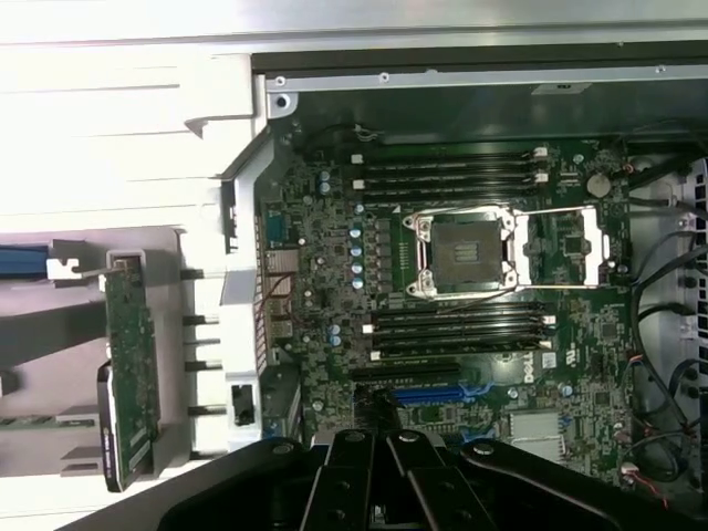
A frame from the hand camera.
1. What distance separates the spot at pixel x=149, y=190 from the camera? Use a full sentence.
The spot at pixel x=149, y=190 appears at a camera distance of 37.3 cm.
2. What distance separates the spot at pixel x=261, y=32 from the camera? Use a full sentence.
The spot at pixel x=261, y=32 appears at a camera distance of 37.0 cm.
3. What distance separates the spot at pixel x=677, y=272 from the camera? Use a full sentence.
The spot at pixel x=677, y=272 appears at a camera distance of 38.3 cm.
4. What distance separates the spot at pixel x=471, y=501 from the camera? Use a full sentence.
The spot at pixel x=471, y=501 appears at a camera distance of 7.8 cm.
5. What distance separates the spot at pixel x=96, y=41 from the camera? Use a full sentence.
The spot at pixel x=96, y=41 appears at a camera distance of 36.8 cm.
